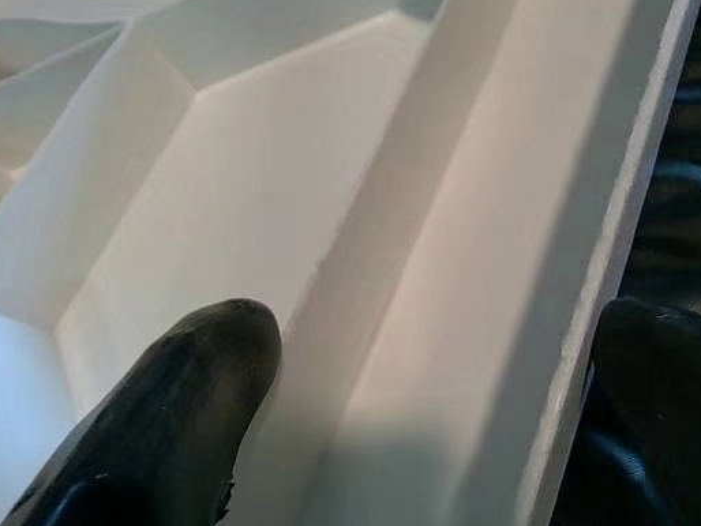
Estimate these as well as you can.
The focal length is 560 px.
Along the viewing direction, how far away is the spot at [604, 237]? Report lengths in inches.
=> approx. 3.6 inches
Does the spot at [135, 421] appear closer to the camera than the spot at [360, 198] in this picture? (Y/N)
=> Y
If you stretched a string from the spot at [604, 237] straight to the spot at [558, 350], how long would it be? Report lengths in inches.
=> approx. 1.1 inches
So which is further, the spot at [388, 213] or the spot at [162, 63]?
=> the spot at [162, 63]
